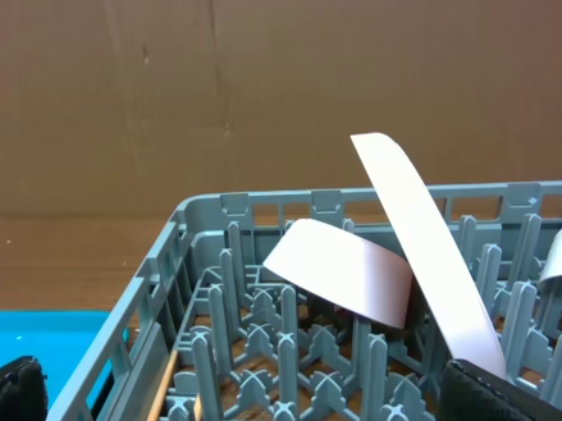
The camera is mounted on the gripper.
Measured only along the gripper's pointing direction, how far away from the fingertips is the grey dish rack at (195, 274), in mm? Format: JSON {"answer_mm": 310}
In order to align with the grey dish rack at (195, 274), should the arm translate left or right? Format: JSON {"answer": "left"}
